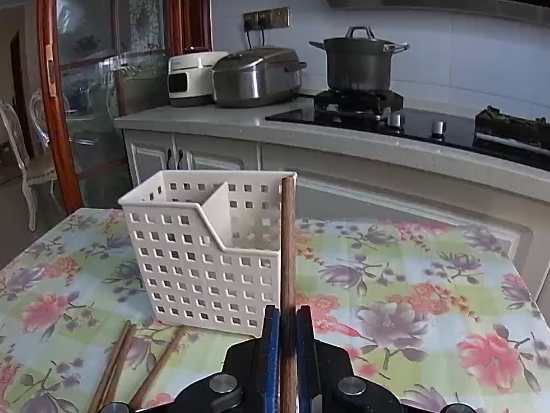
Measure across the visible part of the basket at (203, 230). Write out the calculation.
Actual span ≈ 16.1 cm
Opposite edges: (190, 325), (209, 170)
Span in the image = √((209 - 190)² + (325 - 170)²) = 156 px
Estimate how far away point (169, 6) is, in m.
1.394
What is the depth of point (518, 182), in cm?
51.8
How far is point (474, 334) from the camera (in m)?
0.326
